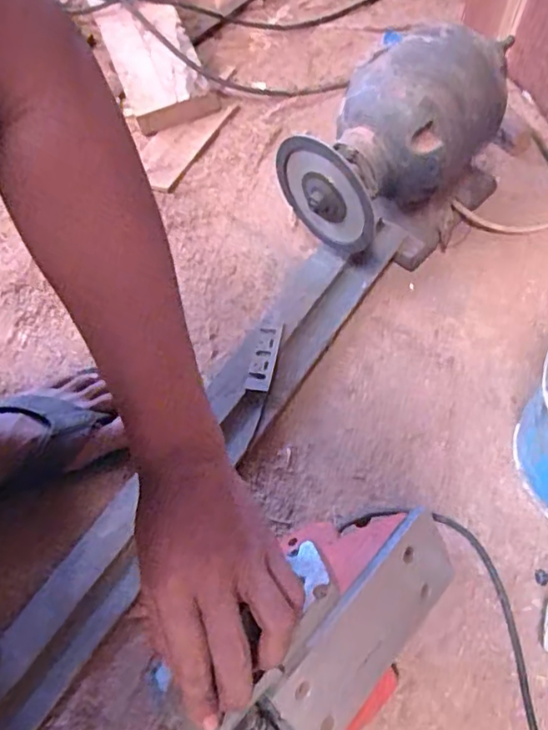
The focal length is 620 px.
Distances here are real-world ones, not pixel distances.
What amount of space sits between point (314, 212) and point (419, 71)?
16.2 cm

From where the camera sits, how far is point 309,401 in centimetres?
61.0

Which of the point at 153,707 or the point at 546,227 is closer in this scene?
the point at 153,707

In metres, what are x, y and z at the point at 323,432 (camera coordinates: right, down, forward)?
(0.050, 0.067, 0.590)

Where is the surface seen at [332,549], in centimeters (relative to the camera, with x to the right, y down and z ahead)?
(4.3, 13.2, 43.1)

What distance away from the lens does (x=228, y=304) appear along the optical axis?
686 millimetres

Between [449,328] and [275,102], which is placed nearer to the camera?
[449,328]

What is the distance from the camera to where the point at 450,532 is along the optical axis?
0.509 metres

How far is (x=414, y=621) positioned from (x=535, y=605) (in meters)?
0.122

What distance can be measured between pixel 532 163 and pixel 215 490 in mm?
646

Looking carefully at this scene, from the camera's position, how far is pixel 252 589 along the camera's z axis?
33.1 cm

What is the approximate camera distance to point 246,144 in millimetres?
836

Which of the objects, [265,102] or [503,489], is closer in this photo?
[503,489]

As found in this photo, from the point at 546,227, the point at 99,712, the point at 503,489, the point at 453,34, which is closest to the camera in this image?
the point at 99,712

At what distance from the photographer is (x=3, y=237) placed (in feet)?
2.544

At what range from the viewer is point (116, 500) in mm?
551

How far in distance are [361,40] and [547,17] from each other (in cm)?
27.6

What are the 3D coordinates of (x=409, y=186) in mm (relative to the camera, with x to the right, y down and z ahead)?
(142, -180, 631)

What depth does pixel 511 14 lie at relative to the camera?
907mm

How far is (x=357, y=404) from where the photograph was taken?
607 millimetres

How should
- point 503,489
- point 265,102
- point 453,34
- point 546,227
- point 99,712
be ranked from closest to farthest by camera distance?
point 99,712 → point 503,489 → point 453,34 → point 546,227 → point 265,102

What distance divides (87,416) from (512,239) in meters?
0.502

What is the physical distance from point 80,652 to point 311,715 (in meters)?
0.223
